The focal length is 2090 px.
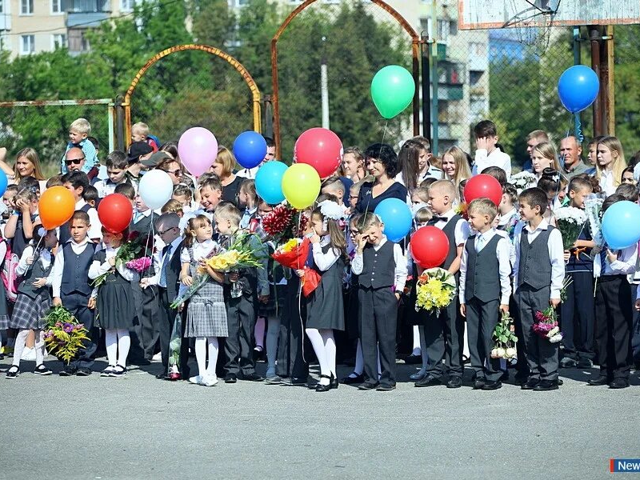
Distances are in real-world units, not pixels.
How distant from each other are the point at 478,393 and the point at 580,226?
89.0 inches

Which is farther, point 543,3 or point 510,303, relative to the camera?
point 543,3

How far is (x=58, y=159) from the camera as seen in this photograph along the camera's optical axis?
41302 mm

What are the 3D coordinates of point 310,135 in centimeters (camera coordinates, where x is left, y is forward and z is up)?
(9, 1902, 95)

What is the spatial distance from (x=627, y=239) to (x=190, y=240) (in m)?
4.29

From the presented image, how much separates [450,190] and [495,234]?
0.97 metres

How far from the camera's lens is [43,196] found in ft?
63.8

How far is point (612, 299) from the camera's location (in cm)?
1769

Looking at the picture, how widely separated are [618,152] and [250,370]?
434 centimetres

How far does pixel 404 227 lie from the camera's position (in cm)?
1840

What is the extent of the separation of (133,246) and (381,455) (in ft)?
24.0

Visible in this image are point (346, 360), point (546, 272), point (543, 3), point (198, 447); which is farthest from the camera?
point (543, 3)

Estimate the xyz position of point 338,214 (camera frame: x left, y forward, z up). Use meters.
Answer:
(-0.16, 18.02, 0.22)

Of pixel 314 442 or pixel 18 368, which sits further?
pixel 18 368

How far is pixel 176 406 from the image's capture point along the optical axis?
16691 mm

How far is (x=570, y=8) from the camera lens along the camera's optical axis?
2622 cm

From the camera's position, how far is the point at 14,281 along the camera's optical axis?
68.8ft

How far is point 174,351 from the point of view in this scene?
1934cm

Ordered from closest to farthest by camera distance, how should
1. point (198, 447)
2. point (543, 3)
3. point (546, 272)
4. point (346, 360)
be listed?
point (198, 447)
point (546, 272)
point (346, 360)
point (543, 3)

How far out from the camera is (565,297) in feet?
59.3

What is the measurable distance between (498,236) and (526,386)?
1284 mm

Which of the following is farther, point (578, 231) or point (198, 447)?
point (578, 231)

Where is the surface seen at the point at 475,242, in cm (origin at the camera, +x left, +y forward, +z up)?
(-132, 1777, -2)
